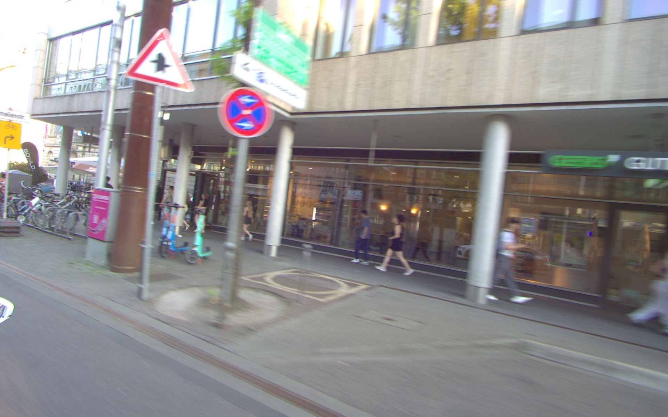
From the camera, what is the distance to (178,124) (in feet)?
39.9

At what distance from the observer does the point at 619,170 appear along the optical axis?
20.2ft

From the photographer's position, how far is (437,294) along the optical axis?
7.44 metres

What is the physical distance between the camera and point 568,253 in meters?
9.25

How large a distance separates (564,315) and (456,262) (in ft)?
18.0

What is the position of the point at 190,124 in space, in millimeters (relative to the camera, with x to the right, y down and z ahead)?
(-5003, -3109, 11848)

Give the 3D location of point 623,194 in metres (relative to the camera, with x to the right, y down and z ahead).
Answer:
(8.31, -0.64, 9.88)

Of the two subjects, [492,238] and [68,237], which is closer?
[492,238]

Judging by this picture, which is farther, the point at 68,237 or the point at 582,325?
the point at 68,237

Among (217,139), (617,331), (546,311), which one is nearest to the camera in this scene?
(617,331)

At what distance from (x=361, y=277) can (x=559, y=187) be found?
6935 millimetres

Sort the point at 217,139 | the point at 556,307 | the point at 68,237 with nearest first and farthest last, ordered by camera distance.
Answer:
the point at 556,307 → the point at 68,237 → the point at 217,139

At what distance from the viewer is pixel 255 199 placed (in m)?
22.5

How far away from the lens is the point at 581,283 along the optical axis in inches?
394

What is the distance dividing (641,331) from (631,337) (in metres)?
1.00

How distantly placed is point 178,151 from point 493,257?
1249 cm

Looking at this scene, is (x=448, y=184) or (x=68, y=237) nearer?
(x=68, y=237)

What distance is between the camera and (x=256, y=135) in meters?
4.23

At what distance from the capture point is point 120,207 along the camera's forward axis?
6.20 meters

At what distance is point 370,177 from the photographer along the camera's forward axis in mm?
15116

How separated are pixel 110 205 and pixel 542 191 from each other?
10419 mm

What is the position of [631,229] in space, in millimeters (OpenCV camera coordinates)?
(9496, 357, 11024)

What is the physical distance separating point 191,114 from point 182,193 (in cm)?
278
